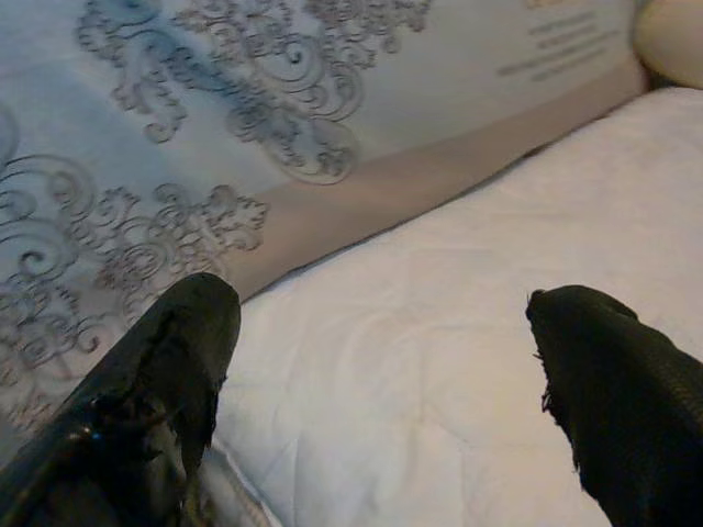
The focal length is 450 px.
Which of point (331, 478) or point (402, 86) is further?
point (402, 86)

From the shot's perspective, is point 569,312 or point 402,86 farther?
point 402,86

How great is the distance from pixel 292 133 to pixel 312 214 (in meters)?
0.08

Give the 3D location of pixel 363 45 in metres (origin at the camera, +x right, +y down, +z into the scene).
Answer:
(0.010, -0.215, 0.448)

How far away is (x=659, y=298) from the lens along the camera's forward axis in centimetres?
34.3

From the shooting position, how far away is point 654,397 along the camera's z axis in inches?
2.53

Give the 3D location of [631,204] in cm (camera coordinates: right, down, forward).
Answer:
(28.5, -5.5, 45.6)

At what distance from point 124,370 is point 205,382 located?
17 millimetres

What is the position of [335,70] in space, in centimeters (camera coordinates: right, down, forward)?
(-1.7, -18.5, 43.9)

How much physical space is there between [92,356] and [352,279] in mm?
223

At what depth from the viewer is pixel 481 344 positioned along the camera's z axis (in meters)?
0.32

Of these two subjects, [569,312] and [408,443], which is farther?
[408,443]

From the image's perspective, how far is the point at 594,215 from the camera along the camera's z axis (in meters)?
0.44

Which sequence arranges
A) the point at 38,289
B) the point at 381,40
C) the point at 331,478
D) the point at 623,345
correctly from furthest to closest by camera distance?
the point at 381,40
the point at 38,289
the point at 331,478
the point at 623,345

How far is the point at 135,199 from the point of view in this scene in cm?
37.5

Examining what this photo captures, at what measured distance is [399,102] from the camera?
48.0 cm

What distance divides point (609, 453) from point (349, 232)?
15.22 inches

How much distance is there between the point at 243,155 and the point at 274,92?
2.56 inches

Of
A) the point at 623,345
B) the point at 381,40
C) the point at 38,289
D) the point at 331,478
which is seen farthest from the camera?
the point at 381,40

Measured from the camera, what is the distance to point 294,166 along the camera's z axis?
0.45 meters

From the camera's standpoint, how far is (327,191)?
0.46 meters

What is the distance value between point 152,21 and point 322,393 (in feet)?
1.05

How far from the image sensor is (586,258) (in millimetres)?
389
